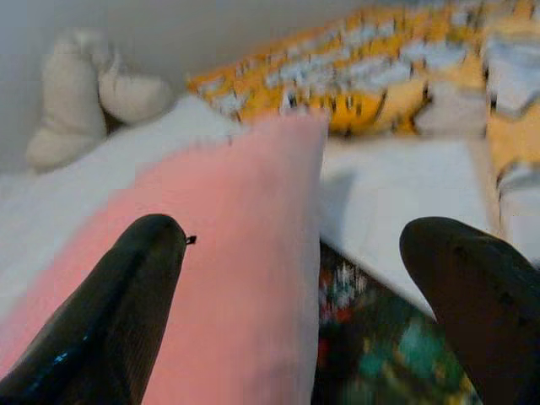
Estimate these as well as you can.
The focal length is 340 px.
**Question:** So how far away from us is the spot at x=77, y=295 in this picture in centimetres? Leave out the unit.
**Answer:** 6.4

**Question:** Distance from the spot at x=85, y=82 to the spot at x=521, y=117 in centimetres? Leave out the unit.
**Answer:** 107.3

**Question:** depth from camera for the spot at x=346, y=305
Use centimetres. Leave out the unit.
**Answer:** 28.6

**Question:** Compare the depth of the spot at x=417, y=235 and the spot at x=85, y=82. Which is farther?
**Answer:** spot at x=85, y=82

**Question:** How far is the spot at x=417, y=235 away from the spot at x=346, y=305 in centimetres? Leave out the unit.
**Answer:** 20.6

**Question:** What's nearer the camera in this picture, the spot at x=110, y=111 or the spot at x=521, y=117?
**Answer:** spot at x=521, y=117

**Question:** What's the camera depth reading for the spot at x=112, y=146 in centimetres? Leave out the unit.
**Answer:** 99.4

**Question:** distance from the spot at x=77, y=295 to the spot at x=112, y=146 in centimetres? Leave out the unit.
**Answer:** 103.6

